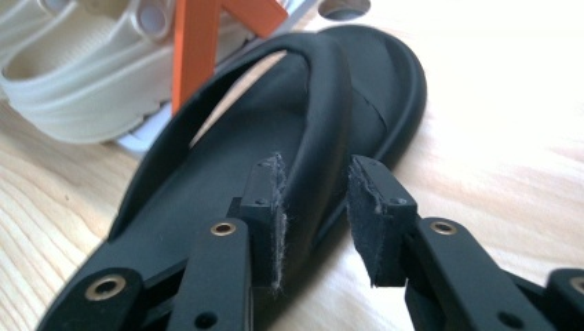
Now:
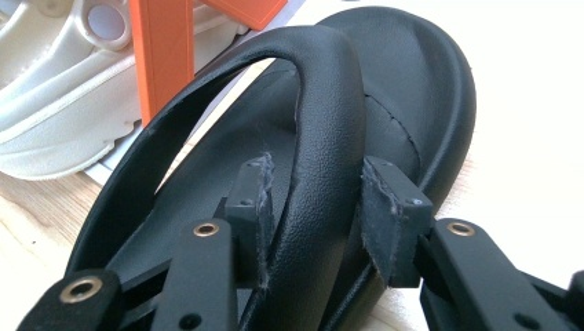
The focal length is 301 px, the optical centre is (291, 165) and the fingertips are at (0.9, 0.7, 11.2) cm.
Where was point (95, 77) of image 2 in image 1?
[139, 61]
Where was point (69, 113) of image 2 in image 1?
[115, 88]
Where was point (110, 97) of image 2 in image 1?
[148, 78]
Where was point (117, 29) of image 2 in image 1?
[159, 25]
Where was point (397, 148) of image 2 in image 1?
[371, 122]
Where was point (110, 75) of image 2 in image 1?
[151, 60]
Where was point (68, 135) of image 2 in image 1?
[110, 107]
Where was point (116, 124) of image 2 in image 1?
[147, 101]
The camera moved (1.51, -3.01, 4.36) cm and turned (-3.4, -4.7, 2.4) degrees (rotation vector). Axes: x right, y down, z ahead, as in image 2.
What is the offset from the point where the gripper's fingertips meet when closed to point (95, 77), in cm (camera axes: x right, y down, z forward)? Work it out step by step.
Same point in image 1: (139, 61)
Lens distortion: small
Corrected for the turn = (139, 61) rotated by (3.4, 4.7, -2.4) degrees = (162, 51)
Disparity in x = 162 - 95 = 67 px
Pixels from centre = 162 - 291 = -129 px
Depth = (focal length * move right - pixels from centre * move ahead) / disparity = (301 * 1.51 - (-129) * 4.36) / 67 = (454.51 - (-562.44)) / 67 = 1016.95 / 67 = 15.2 cm
Right of the camera = (x - centre x) * depth / focal length = (95 - 291) * 15.2 / 301 = -9.9 cm
Down from the camera = (y - centre y) * depth / focal length = (77 - 165) * 15.2 / 301 = -4.4 cm
Offset = (right, down, depth) - fingertips = (-9.9, -4.4, 15.2) - (0.9, 0.7, 11.2) = (-10.8, -5.1, 4.0) cm
Between the fingers? no
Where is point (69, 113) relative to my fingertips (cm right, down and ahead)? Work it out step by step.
Same point in image 1: (115, 88)
Lens distortion: small
Corrected for the turn = (115, 88) rotated by (3.4, 4.7, -2.4) degrees = (141, 79)
Disparity in x = 141 - 69 = 72 px
Pixels from centre = 141 - 291 = -150 px
Depth = (focal length * move right - pixels from centre * move ahead) / disparity = (301 * 1.51 - (-150) * 4.36) / 72 = (454.51 - (-654)) / 72 = 1108.51 / 72 = 15.4 cm
Right of the camera = (x - centre x) * depth / focal length = (69 - 291) * 15.4 / 301 = -11.4 cm
Down from the camera = (y - centre y) * depth / focal length = (113 - 165) * 15.4 / 301 = -2.7 cm
Offset = (right, down, depth) - fingertips = (-11.4, -2.7, 15.4) - (0.9, 0.7, 11.2) = (-12.3, -3.4, 4.2) cm
Between the fingers? no
